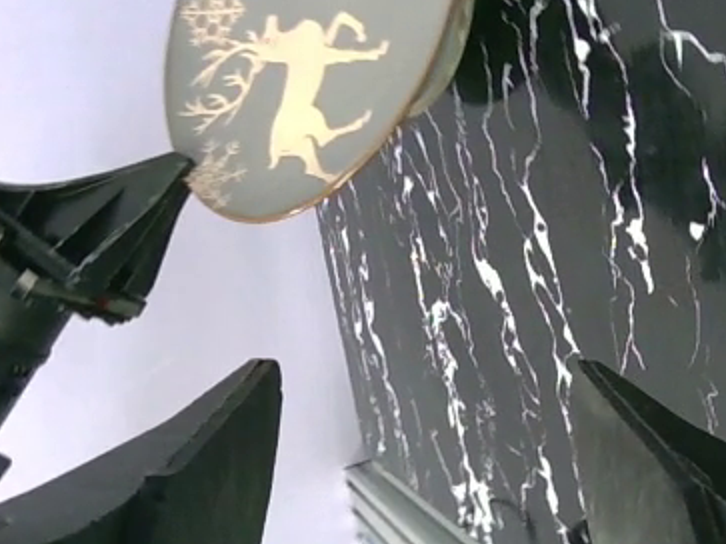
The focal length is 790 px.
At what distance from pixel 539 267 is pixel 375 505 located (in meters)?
0.443

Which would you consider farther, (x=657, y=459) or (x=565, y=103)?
(x=565, y=103)

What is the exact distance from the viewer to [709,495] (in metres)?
0.080

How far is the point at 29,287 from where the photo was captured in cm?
39.0

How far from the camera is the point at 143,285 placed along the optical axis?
430 mm

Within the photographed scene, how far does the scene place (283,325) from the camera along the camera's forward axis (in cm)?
78.5

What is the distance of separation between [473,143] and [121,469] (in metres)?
0.309

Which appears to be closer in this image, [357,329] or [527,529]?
[527,529]

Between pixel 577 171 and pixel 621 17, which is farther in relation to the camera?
pixel 577 171

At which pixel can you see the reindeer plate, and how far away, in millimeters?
(319, 3), 388 millimeters

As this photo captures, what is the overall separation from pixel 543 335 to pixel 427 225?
0.413 ft

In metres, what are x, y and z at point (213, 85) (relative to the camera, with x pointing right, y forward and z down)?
(-0.077, 0.418, -0.098)

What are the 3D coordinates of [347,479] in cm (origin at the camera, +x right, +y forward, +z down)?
(-1.5, 80.7, 21.2)

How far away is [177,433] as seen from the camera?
0.107 m

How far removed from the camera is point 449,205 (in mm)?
422

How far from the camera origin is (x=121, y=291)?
422 mm

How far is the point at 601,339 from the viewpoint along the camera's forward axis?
0.308 m

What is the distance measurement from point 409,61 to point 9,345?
253 millimetres
